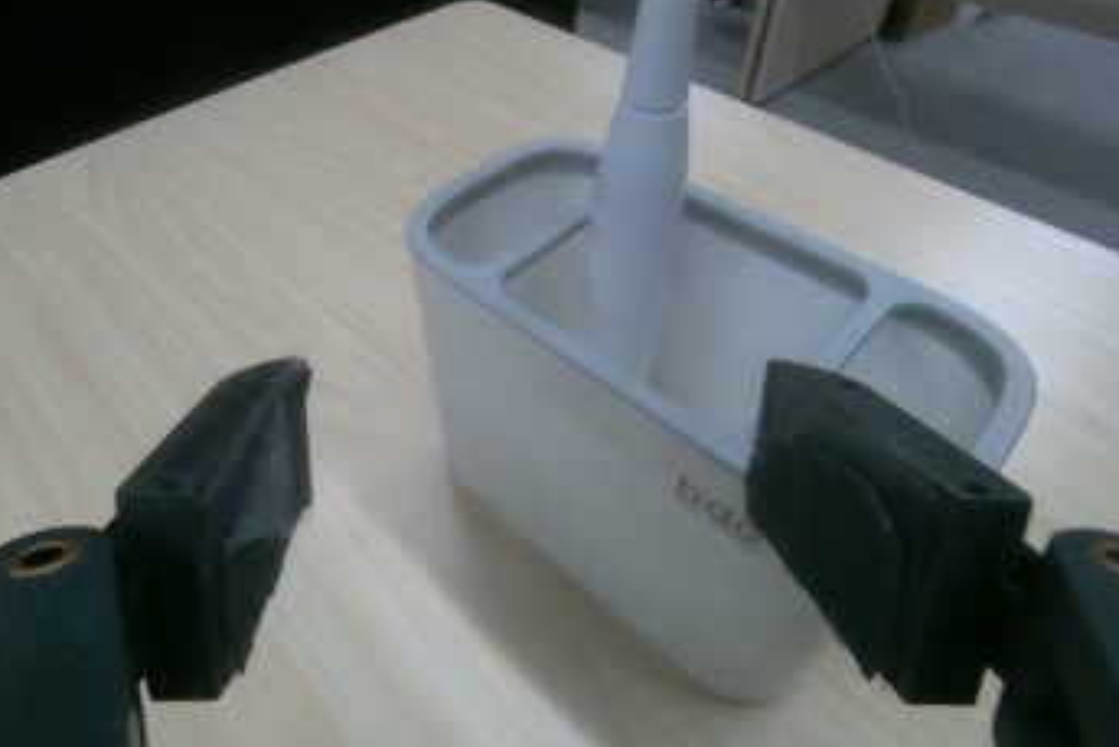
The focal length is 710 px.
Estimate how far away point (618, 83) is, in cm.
48.1
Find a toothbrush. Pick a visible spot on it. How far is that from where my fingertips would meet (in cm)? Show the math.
Where the fingertips would meet: pixel (521, 396), depth ≈ 11.2 cm
Toothbrush: pixel (641, 174), depth ≈ 17.2 cm
Ahead = object depth − fingertip depth = 17.2 − 11.2 = 6.0 cm
Right of the fingertips ≈ 3.4 cm
Down from the fingertips ≈ -5.0 cm
Distance = √(ahead² + right² + down²) = √(6.0² + 3.4² + (-5.0)²) = 8.5 cm
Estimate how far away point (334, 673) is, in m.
0.228
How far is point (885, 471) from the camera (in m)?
0.071
